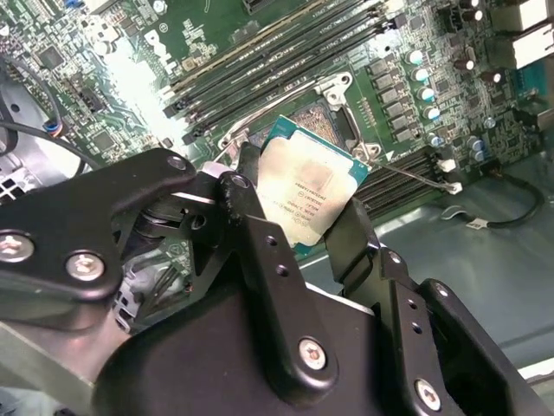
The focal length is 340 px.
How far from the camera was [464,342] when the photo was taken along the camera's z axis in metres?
0.096

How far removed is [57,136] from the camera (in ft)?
0.792

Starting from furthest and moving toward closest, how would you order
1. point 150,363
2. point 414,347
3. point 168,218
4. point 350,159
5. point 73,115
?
point 73,115, point 350,159, point 168,218, point 414,347, point 150,363

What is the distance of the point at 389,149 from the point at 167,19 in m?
0.175

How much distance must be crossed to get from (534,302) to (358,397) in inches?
6.49

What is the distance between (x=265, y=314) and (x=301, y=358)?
1.1 cm

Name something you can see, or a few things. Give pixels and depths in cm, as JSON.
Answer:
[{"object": "cpu", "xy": [308, 194], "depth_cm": 14.5}]

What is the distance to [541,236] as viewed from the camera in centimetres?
20.6

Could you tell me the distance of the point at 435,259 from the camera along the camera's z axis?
0.234 meters

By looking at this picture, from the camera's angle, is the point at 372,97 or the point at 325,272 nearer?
the point at 372,97

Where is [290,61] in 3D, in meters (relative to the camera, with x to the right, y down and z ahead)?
(0.010, -0.094, 0.224)

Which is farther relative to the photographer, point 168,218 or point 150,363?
point 168,218

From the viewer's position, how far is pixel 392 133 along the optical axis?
24.9 centimetres

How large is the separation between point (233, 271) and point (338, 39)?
18.7 centimetres

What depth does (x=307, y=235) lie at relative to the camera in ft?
0.505

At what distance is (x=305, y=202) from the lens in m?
0.147

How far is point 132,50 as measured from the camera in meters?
0.219

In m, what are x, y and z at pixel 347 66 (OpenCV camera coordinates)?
(0.048, -0.093, 0.228)
